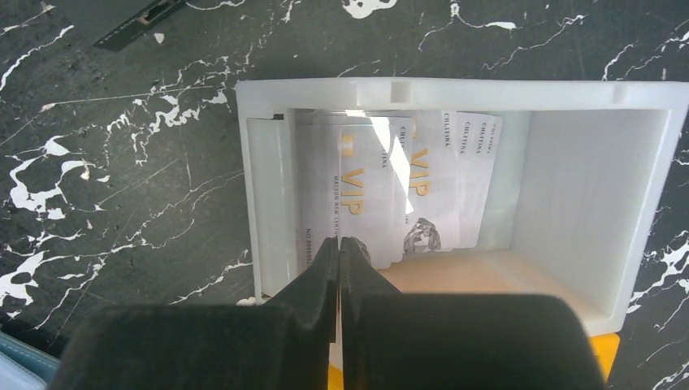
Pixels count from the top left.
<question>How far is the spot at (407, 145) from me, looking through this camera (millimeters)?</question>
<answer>around 193 millimeters</answer>
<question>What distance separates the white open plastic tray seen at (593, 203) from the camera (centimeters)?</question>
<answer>around 17.5 centimeters</answer>
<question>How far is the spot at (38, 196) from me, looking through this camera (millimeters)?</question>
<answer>around 174 millimeters</answer>
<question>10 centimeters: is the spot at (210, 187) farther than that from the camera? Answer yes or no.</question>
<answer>yes</answer>
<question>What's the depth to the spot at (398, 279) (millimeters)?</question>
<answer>around 202 millimeters</answer>
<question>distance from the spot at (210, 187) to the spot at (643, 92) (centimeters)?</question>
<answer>around 20.0 centimeters</answer>
